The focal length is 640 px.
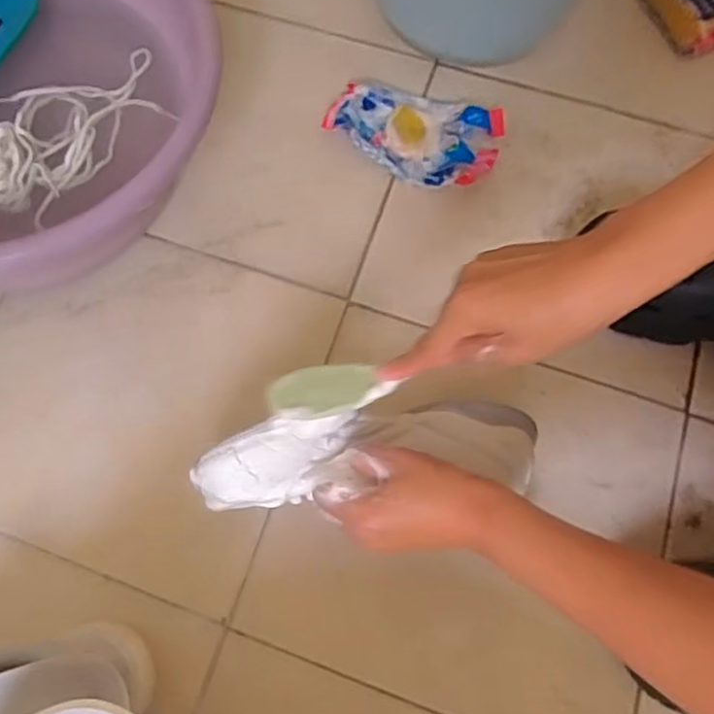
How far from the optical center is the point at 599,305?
380mm

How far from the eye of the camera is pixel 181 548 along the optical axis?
1.622 feet

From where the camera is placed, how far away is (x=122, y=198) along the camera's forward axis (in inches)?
17.62

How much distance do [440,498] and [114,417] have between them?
289 mm

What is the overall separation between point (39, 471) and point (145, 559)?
0.118 m

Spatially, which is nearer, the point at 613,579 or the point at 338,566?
the point at 613,579

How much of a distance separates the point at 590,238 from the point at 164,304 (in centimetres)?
35.4

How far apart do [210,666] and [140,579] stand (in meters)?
0.085

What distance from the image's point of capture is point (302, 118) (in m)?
0.677

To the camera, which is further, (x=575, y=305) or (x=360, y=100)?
(x=360, y=100)

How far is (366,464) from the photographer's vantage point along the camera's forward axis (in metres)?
0.436

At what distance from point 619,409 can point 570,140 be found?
29.0cm

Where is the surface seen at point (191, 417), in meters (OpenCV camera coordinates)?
(-0.144, 0.053, 0.537)

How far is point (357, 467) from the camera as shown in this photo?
0.436 m

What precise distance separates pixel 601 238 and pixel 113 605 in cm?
41.3

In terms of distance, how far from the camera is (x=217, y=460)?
428 mm

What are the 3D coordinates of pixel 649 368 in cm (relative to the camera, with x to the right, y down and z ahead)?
(24.5, 1.3, 61.1)

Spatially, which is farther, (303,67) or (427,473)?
(303,67)

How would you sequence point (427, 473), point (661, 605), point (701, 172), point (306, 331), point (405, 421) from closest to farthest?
point (661, 605) < point (701, 172) < point (427, 473) < point (405, 421) < point (306, 331)

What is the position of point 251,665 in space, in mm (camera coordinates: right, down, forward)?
(-81, 233, 463)

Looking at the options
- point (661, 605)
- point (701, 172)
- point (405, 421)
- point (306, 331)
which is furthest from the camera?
point (306, 331)

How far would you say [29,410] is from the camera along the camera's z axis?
1.720ft

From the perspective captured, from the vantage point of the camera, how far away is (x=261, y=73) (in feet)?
2.289
